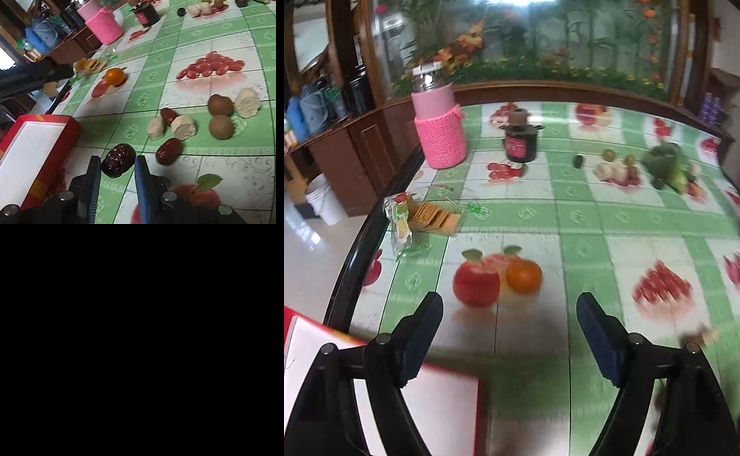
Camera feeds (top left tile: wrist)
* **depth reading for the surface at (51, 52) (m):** 1.532
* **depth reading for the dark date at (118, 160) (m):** 0.116
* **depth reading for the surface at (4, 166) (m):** 0.345
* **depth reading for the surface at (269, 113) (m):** 0.141
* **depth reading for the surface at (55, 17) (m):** 1.410
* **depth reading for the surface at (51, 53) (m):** 1.559
